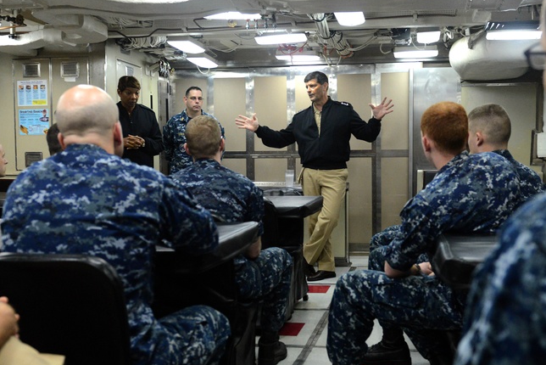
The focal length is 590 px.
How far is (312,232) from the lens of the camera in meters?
5.73

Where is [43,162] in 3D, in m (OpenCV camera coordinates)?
(-0.69, -0.06, 1.87)

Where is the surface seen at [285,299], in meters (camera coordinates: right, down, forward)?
(0.07, 0.68, 3.39)

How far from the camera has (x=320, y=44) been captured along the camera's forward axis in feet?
22.8

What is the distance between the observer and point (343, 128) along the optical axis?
5961 millimetres

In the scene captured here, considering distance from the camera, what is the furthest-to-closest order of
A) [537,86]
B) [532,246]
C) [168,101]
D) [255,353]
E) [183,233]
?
[168,101] > [537,86] > [255,353] > [183,233] > [532,246]

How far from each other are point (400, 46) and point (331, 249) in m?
2.99

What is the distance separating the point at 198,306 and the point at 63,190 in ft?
2.17

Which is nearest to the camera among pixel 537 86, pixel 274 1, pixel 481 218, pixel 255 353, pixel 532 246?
pixel 532 246

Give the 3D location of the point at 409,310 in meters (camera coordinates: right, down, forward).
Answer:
(0.55, 0.52, 2.35)

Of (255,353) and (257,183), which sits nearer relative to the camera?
(255,353)

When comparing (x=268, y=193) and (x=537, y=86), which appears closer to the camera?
(x=268, y=193)

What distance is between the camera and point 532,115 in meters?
7.14

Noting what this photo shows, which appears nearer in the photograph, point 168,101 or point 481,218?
point 481,218

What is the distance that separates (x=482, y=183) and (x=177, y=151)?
4.08 metres

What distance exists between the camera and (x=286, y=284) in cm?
337

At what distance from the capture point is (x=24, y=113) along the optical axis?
7.64m

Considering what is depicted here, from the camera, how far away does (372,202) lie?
759 cm

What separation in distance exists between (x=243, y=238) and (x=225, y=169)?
0.96 meters

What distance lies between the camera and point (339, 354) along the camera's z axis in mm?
2511

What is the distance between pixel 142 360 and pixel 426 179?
501 centimetres

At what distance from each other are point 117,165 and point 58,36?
520 cm

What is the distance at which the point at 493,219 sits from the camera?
2252 mm
